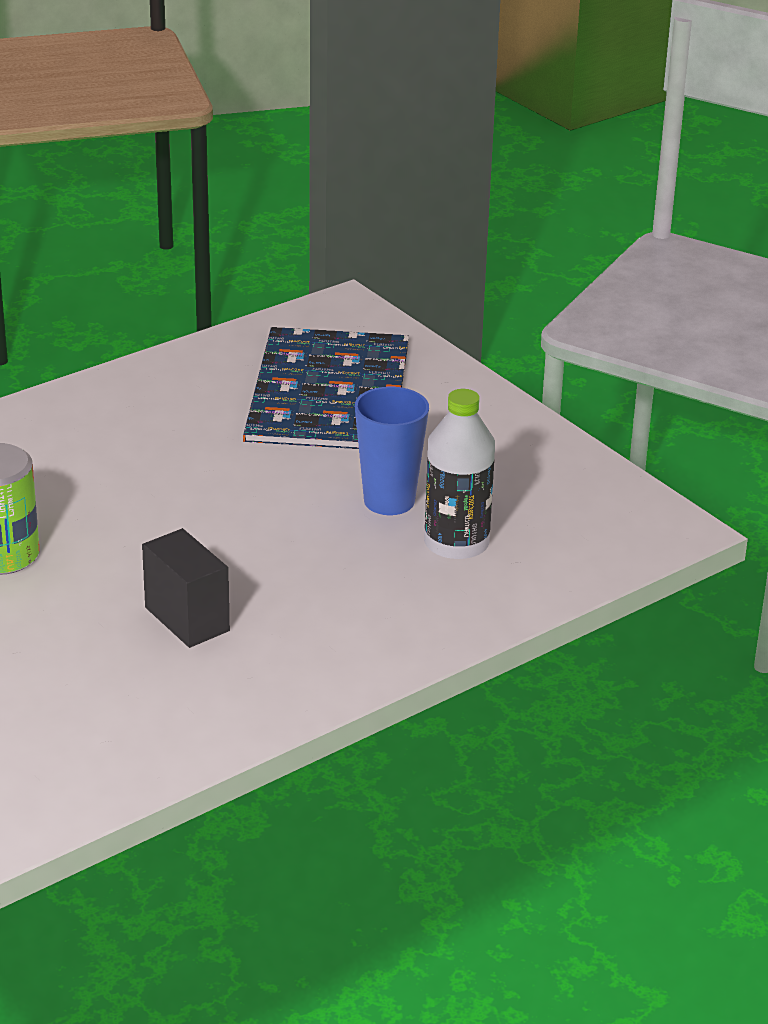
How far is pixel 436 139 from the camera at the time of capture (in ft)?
12.090

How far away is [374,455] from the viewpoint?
7.165 ft

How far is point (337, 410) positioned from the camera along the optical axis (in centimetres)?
237.5

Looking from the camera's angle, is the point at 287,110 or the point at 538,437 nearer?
the point at 538,437

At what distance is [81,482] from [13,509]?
0.184 m

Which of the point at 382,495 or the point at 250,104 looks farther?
the point at 250,104

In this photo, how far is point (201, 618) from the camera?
203.0 cm

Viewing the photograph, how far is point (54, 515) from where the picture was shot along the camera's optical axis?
2215mm

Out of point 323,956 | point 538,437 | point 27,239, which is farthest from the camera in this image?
point 27,239

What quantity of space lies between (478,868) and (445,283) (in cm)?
127.6

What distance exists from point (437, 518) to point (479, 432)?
0.101 metres

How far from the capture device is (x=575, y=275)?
433.7 cm

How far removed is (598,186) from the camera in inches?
183.95

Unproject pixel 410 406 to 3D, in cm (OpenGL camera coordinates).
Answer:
(2.7, 10.7, -221.6)

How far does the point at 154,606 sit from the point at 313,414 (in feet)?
1.252

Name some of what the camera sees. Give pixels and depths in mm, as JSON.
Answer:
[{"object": "book", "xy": [320, 384], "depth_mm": 2419}, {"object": "box", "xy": [186, 587], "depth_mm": 2000}]

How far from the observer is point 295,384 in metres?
2.418

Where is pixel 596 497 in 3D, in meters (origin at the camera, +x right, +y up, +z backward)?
(0.219, 0.015, -2.263)
